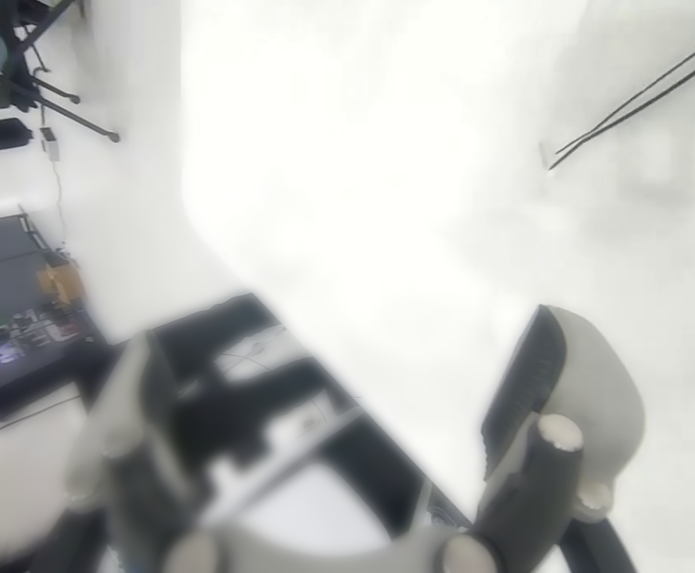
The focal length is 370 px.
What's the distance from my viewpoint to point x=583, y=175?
195 mm
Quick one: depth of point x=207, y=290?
1992 mm
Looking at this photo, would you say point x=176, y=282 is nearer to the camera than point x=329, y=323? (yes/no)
no
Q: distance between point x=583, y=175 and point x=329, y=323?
244 mm
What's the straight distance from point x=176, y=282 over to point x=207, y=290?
360 mm
